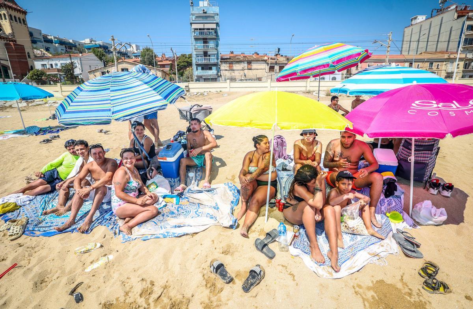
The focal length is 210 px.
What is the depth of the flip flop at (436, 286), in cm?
227.0
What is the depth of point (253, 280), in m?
2.447
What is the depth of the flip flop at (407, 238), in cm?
288.5
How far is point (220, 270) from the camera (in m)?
2.548
